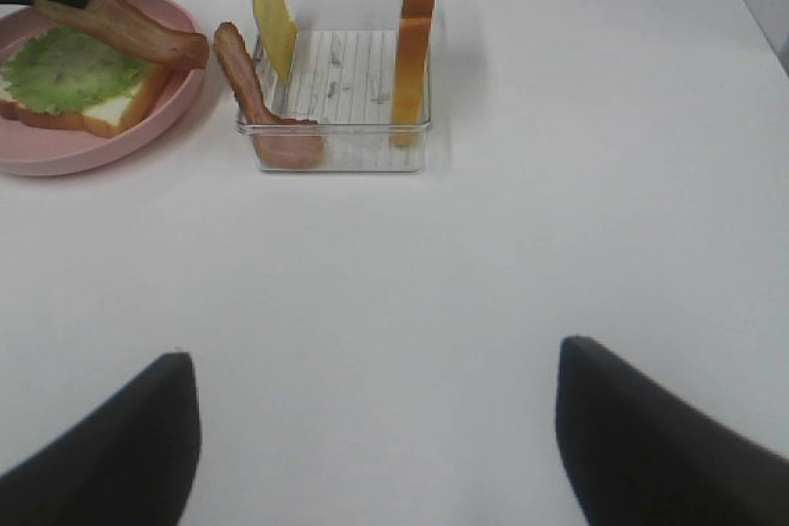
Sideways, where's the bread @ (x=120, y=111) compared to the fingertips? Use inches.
6.8 left
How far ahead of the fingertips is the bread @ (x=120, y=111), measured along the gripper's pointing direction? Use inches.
15.1
